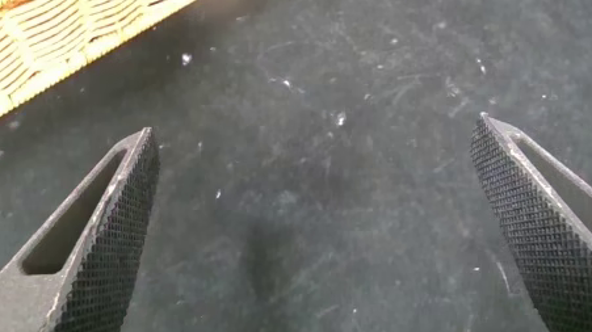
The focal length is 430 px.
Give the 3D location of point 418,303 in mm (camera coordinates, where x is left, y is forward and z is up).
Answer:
(-57, 201, -64)

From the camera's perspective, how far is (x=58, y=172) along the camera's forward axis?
0.637 feet

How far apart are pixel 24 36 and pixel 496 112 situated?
0.246 m

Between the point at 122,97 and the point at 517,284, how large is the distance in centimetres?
21.8

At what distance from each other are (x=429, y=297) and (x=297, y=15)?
170mm

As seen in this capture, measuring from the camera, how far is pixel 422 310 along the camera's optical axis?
200mm

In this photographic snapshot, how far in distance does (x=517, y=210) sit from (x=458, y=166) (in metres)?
0.135

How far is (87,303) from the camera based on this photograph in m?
0.078

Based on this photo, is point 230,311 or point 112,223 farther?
point 230,311

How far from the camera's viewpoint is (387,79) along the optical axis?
24.4cm

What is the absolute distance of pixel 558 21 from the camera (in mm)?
286

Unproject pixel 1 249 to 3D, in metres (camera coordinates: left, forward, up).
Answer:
(0.127, 0.179, -0.036)

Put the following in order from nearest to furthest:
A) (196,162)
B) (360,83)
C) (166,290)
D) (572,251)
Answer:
(572,251)
(166,290)
(196,162)
(360,83)

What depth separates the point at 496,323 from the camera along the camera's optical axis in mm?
204

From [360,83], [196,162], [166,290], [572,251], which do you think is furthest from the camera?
[360,83]

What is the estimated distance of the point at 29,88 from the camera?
7.81 inches

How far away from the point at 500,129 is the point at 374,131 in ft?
0.394

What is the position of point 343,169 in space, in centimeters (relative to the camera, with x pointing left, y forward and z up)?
(-2.4, 21.9, -0.2)

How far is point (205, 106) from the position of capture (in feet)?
0.718

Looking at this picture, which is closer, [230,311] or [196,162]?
[230,311]

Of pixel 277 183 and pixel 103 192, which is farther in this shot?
pixel 277 183

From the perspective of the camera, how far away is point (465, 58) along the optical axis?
0.853ft

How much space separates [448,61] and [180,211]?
179 mm
